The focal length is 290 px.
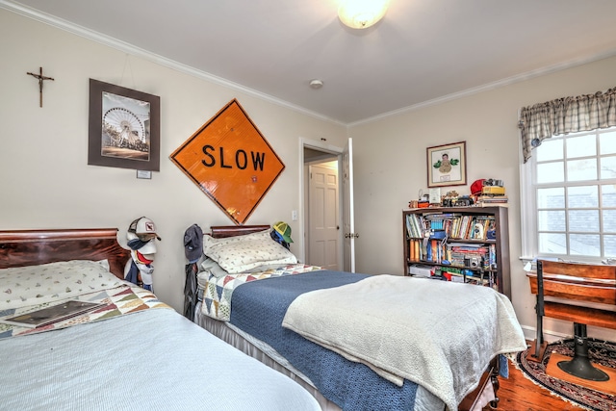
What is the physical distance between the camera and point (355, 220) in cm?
430

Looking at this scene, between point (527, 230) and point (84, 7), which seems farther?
point (527, 230)

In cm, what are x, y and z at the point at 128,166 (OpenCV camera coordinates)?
(-145, -31, 233)

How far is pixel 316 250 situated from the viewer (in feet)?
14.4

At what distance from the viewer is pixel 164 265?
8.20 ft

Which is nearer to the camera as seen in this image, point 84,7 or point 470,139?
point 84,7

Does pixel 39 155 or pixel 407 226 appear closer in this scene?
pixel 39 155

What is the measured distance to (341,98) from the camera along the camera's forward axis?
3465 millimetres

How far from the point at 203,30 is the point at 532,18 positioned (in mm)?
2393

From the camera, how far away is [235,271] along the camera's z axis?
7.64 ft

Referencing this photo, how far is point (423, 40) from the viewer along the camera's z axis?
7.58 ft

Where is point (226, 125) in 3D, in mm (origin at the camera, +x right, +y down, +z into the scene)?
(-844, -829, 2992)

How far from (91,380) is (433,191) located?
3.49m

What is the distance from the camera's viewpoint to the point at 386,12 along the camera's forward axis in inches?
79.0

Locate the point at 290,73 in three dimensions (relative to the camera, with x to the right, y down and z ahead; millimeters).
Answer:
(-175, -1299, 2842)

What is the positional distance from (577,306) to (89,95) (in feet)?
13.3

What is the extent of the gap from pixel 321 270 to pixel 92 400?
1938mm

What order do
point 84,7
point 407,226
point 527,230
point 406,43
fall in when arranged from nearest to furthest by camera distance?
point 84,7 → point 406,43 → point 527,230 → point 407,226

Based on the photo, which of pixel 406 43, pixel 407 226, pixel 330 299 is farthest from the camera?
pixel 407 226

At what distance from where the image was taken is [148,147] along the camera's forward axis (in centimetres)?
245

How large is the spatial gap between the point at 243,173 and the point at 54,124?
1544 millimetres

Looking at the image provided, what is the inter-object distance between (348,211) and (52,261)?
2950 mm

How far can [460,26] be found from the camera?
2143 mm
